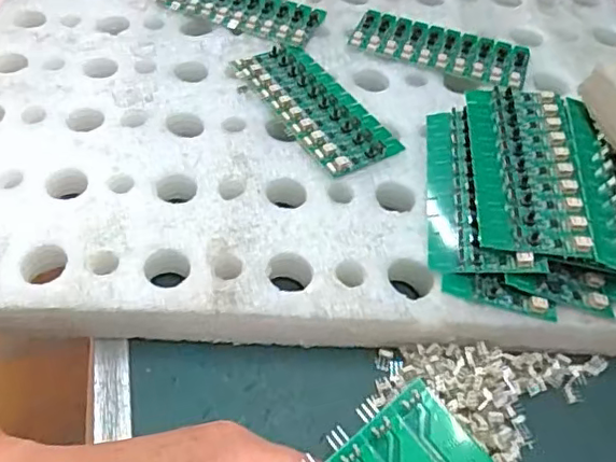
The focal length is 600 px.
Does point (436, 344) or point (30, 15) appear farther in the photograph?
point (30, 15)

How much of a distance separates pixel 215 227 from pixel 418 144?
6.29 inches

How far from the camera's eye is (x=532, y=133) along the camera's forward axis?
0.406m

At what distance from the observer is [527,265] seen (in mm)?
350

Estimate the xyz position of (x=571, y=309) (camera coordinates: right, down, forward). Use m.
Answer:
(0.143, 0.042, 0.355)

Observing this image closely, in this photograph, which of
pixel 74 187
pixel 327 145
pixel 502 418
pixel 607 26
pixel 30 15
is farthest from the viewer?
pixel 607 26

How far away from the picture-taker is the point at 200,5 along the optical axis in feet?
1.641

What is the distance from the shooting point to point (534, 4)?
555mm

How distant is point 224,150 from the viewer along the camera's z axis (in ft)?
1.316

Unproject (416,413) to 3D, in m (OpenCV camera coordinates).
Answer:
(0.036, 0.062, 0.219)

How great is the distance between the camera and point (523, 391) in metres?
0.358

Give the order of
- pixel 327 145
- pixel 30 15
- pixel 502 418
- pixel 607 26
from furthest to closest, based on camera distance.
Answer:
pixel 607 26 > pixel 30 15 > pixel 327 145 > pixel 502 418

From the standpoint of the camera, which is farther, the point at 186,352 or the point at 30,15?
the point at 30,15

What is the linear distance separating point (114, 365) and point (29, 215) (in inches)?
4.05

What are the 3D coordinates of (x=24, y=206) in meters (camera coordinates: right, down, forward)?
(-0.173, -0.015, 0.352)

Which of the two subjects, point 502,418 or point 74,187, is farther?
point 74,187

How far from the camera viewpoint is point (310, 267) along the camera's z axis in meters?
0.355

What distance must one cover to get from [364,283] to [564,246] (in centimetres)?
11.1

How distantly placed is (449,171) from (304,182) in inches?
3.74

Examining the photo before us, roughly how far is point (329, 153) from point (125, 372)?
187mm

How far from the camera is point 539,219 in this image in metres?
0.361

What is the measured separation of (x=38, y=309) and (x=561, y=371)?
0.292 m

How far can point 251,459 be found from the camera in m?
0.210
